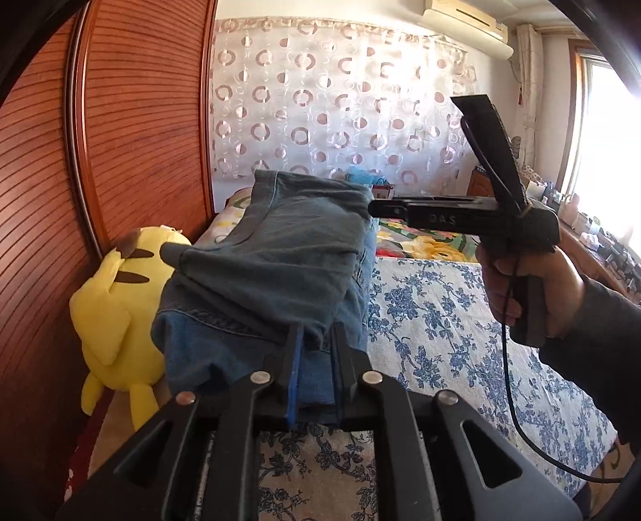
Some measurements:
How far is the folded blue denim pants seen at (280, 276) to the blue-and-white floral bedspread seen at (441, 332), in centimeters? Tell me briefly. Approximately 23.6 cm.
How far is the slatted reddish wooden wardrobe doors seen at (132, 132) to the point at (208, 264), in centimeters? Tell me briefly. Approximately 65.2 cm.
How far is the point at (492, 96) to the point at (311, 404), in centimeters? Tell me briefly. Approximately 264.9 cm.
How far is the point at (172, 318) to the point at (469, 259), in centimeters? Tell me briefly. Approximately 116.7 cm.
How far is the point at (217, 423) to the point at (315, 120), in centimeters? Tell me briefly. Approximately 202.1 cm.
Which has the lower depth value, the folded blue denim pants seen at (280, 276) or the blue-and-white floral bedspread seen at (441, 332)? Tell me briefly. That's the folded blue denim pants.
